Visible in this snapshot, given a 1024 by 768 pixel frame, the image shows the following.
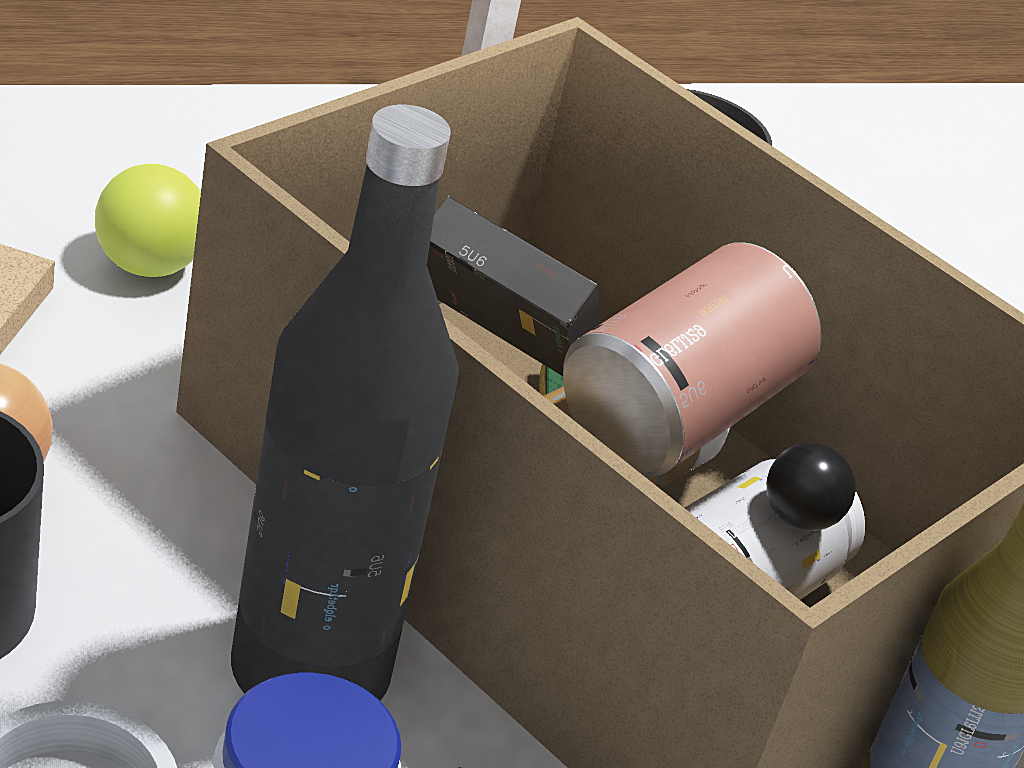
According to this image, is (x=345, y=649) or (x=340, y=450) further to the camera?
(x=345, y=649)

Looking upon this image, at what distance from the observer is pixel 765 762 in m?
0.857

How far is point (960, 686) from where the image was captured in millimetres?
862

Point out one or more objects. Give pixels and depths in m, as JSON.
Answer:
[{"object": "box", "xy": [509, 285], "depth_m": 0.982}, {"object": "ball", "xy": [149, 219], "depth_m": 1.124}]

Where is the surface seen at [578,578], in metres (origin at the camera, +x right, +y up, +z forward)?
(0.029, -0.084, 0.893)

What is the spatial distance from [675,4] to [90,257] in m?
1.831

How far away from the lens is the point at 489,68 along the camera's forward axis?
3.591 feet

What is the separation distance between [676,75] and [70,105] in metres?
1.543

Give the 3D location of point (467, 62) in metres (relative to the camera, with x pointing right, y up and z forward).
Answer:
(-0.023, 0.169, 1.081)

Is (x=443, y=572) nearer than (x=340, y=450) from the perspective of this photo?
No

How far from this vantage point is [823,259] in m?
1.065

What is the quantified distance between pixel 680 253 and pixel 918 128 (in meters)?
0.396

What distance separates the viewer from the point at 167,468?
3.443ft

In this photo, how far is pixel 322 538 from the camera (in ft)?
2.833

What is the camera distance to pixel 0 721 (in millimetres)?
875

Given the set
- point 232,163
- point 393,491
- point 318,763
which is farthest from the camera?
point 232,163

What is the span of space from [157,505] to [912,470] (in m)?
0.389

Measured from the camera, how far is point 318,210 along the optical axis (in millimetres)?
1058
